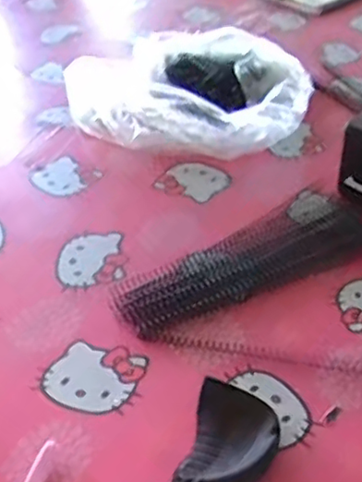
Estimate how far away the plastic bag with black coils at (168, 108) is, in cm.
86.4
